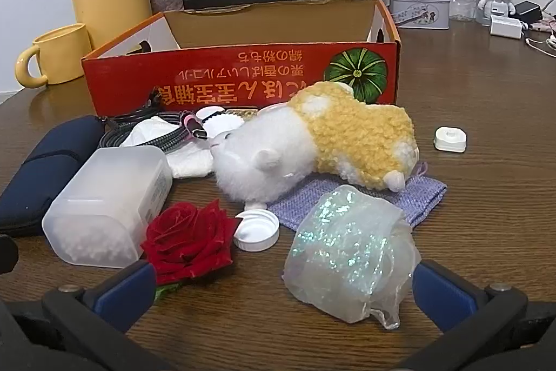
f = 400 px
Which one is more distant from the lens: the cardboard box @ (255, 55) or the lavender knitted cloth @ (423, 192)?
the cardboard box
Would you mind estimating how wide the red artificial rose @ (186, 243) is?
5.6 centimeters
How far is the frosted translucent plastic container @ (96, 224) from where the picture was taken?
21.8 centimeters
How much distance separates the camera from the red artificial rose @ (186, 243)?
21.0 centimeters
